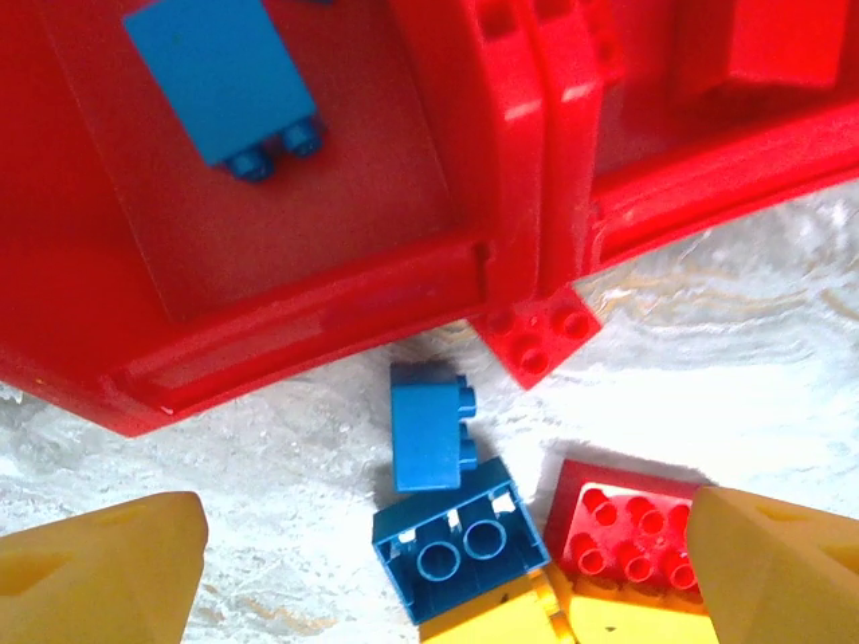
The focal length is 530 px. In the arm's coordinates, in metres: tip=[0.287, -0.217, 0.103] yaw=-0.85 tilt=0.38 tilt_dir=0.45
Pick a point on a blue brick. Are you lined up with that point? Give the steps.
Blue brick: at (431, 399)
Where the gripper would land: (423, 432)
Offset right in the picture: about 0.002 m
Offset up in the picture: about 0.010 m
Picture right, in the arm's axes = (cos(yaw), sin(yaw)) = (cos(-0.85), sin(-0.85)) = (0.660, -0.751)
Picture up, in the arm's axes = (-sin(yaw), cos(yaw)) = (0.751, 0.660)
Move = offset right * picture right + offset up * picture up = 0.002 * (0.660, -0.751) + 0.010 * (0.751, 0.660) = (0.009, 0.005) m
Goal = tip + move = (0.287, -0.217) + (0.009, 0.005) = (0.296, -0.212) m
Distance to move = sqrt(0.009^2 + 0.005^2) = 0.010 m
Lined up (within 0.02 m)? 0.010 < 0.02, so yes
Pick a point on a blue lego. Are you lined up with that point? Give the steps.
Blue lego: at (448, 546)
Where the gripper would land: (423, 432)
Offset right in the picture: about 0.008 m
Offset up in the picture: about -0.039 m
Picture right, in the arm's axes = (cos(yaw), sin(yaw)) = (cos(-0.85), sin(-0.85)) = (0.660, -0.751)
Picture up, in the arm's axes = (-sin(yaw), cos(yaw)) = (0.751, 0.660)
Move = offset right * picture right + offset up * picture up = 0.008 * (0.660, -0.751) + (-0.039) * (0.751, 0.660) = (-0.024, -0.032) m
Goal = tip + move = (0.287, -0.217) + (-0.024, -0.032) = (0.263, -0.249) m
Distance to move = sqrt((-0.024)^2 + (-0.032)^2) = 0.040 m
Lined up (within 0.02 m)? 0.040 >= 0.02, so no
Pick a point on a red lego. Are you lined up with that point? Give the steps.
Red lego: at (615, 526)
Where the gripper would land: (423, 432)
Offset right in the picture: about 0.063 m
Offset up in the picture: about -0.038 m
Picture right, in the arm's axes = (cos(yaw), sin(yaw)) = (cos(-0.85), sin(-0.85)) = (0.660, -0.751)
Picture up, in the arm's axes = (-sin(yaw), cos(yaw)) = (0.751, 0.660)
Move = offset right * picture right + offset up * picture up = 0.063 * (0.660, -0.751) + (-0.038) * (0.751, 0.660) = (0.013, -0.072) m
Goal = tip + move = (0.287, -0.217) + (0.013, -0.072) = (0.300, -0.289) m
Distance to move = sqrt(0.013^2 + (-0.072)^2) = 0.073 m
Lined up (within 0.02 m)? 0.073 >= 0.02, so no
